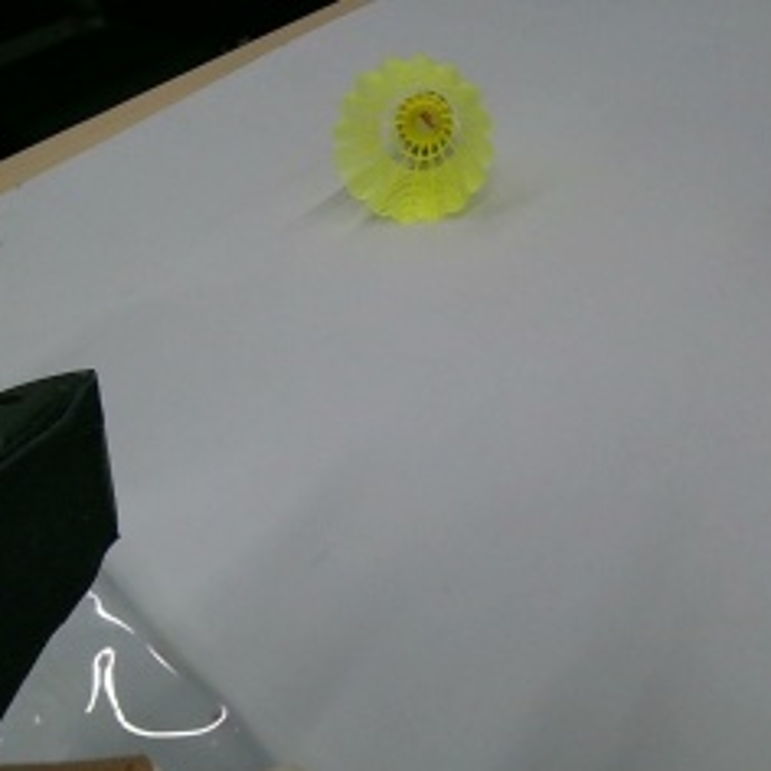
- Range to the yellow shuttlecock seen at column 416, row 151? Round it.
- 29 cm
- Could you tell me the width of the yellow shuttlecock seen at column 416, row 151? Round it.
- 6 cm
